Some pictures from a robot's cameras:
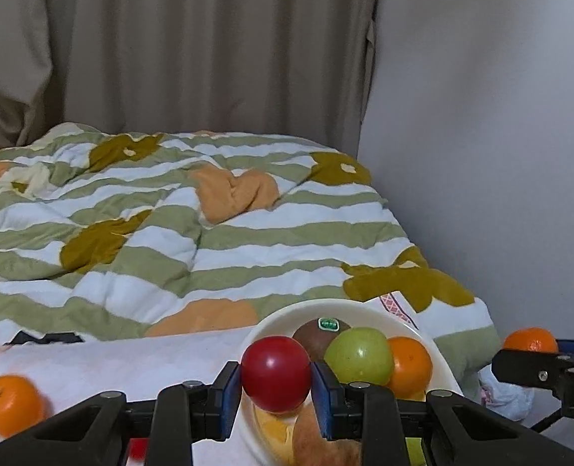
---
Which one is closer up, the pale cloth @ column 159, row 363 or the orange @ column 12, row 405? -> The orange
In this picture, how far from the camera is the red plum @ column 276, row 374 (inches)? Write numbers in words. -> Five inches
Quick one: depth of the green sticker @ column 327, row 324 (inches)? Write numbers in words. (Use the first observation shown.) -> Thirteen inches
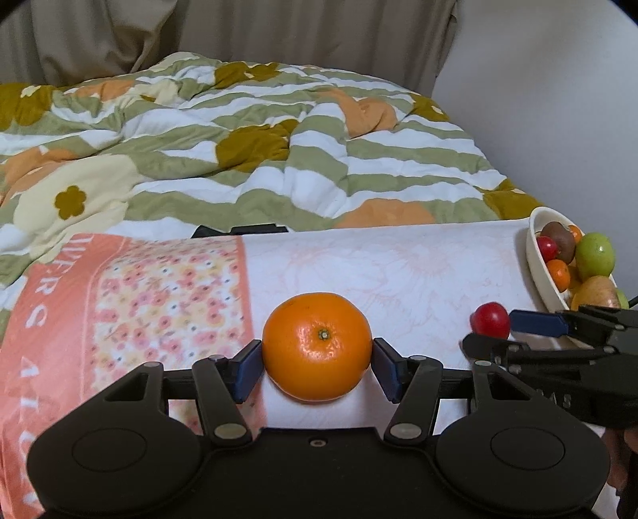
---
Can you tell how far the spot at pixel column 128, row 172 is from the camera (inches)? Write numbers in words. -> Seventeen inches
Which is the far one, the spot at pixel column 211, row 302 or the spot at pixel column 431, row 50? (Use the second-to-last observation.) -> The spot at pixel column 431, row 50
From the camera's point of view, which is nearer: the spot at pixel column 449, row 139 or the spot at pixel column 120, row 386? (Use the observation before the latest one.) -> The spot at pixel column 120, row 386
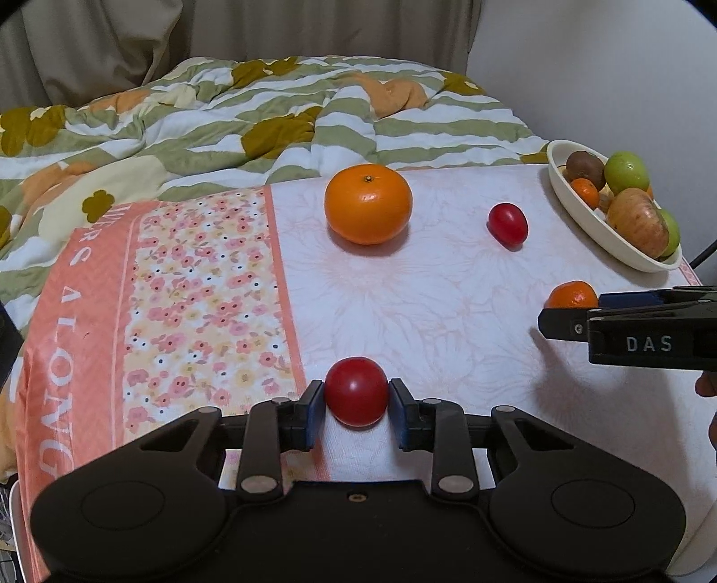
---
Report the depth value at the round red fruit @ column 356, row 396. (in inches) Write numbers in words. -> Six inches
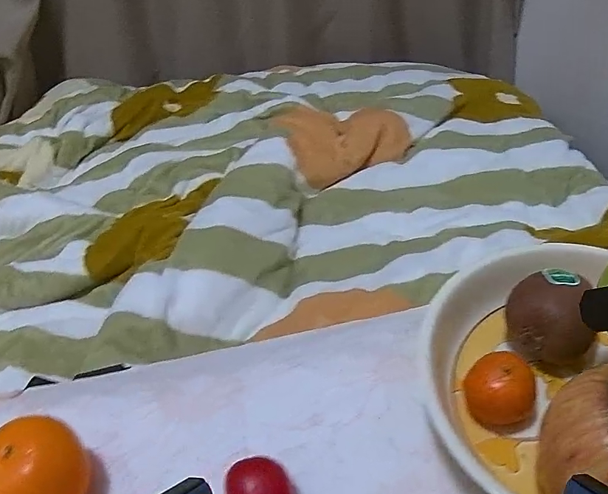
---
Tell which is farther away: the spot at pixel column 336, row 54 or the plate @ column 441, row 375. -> The spot at pixel column 336, row 54
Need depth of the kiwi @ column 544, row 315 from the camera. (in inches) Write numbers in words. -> Ten inches
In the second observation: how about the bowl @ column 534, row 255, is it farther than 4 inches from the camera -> Yes
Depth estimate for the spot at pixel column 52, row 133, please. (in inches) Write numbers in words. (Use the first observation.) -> Forty-one inches
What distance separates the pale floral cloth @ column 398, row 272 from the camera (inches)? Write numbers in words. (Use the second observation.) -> Nine inches
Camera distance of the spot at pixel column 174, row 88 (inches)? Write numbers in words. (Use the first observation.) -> Forty-nine inches
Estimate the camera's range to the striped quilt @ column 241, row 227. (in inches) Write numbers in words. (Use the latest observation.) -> Twenty-six inches
